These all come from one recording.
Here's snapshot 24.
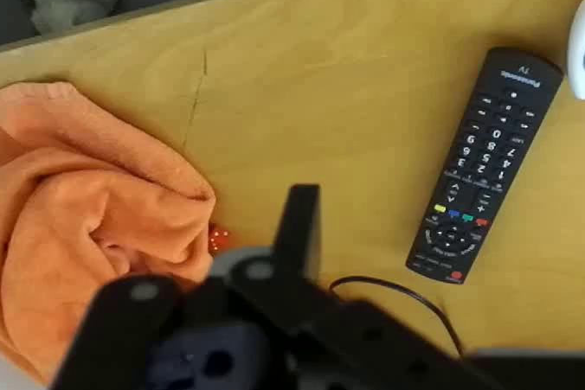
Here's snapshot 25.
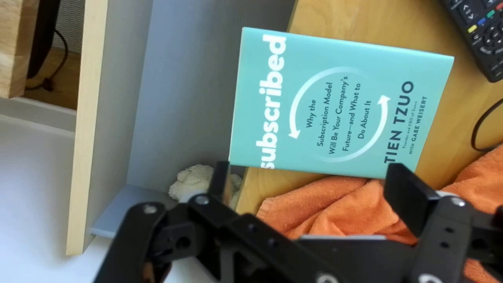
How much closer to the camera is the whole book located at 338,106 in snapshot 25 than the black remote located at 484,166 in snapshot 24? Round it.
11 cm
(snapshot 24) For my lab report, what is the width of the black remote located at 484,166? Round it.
5 cm
